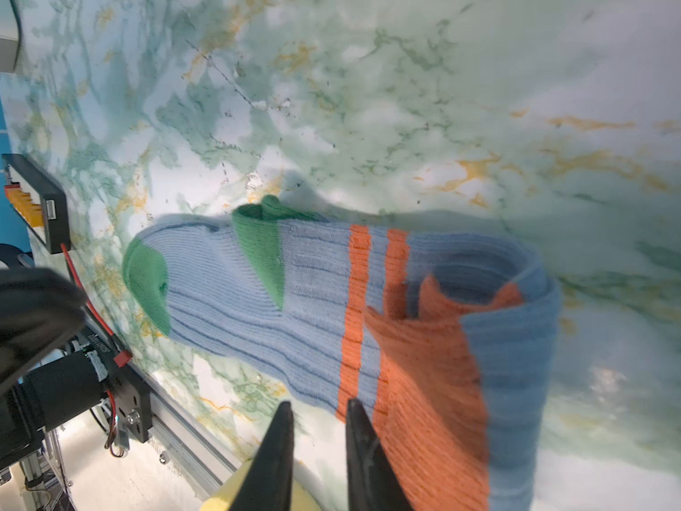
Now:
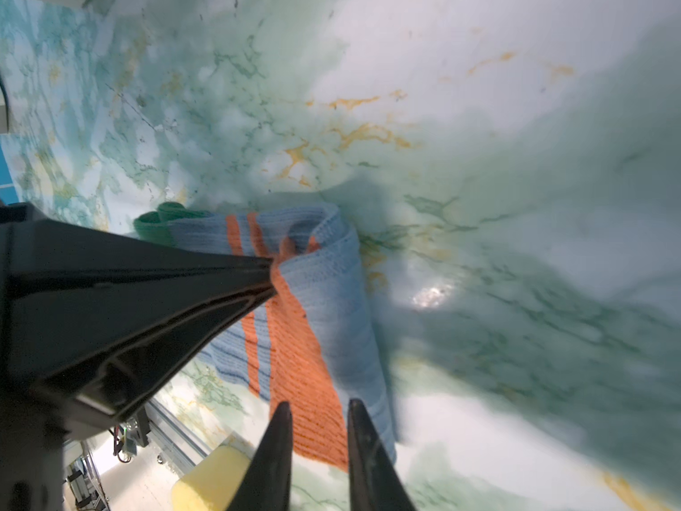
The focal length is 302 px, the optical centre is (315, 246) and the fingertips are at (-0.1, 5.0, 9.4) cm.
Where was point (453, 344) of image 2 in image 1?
[655, 413]
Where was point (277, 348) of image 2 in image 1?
[397, 390]
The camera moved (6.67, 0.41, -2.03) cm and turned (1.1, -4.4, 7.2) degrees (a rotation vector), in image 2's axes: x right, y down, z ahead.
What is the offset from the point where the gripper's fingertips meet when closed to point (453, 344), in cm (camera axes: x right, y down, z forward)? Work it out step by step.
Same point in image 1: (655, 413)
Lens distortion: small
Corrected for the turn = (655, 413) rotated by (-1.1, 4.4, -7.2) degrees = (738, 387)
Disparity in x = 738 - 453 = 285 px
Pixels from centre = 738 - 315 = 423 px
Depth = (focal length * move right - pixels from centre * move ahead) / disparity = (302 * 6.67 - 423 * (-2.03)) / 285 = (2014.34 - (-858.69)) / 285 = 2873.03 / 285 = 10.1 cm
Right of the camera: about 4.6 cm
Down from the camera: about 3.1 cm
From the fingertips = (right, down, depth) - fingertips = (4.6, 3.1, 10.1) - (-0.1, 5.0, 9.4) = (4.7, -1.9, 0.7) cm
Between the fingers? maybe
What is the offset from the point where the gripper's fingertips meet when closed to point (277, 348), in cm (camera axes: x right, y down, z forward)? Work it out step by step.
Same point in image 1: (397, 390)
Lens distortion: small
Corrected for the turn = (397, 390) rotated by (-1.1, 4.4, -7.2) degrees = (442, 388)
Disparity in x = 442 - 277 = 165 px
Pixels from centre = 442 - 315 = 127 px
Depth = (focal length * move right - pixels from centre * move ahead) / disparity = (302 * 6.67 - 127 * (-2.03)) / 165 = (2014.34 - (-257.81)) / 165 = 2272.15 / 165 = 13.8 cm
Right of the camera: about -1.8 cm
Down from the camera: about 4.4 cm
From the fingertips = (right, down, depth) - fingertips = (-1.8, 4.4, 13.8) - (-0.1, 5.0, 9.4) = (-1.7, -0.6, 4.4) cm
Between the fingers? no
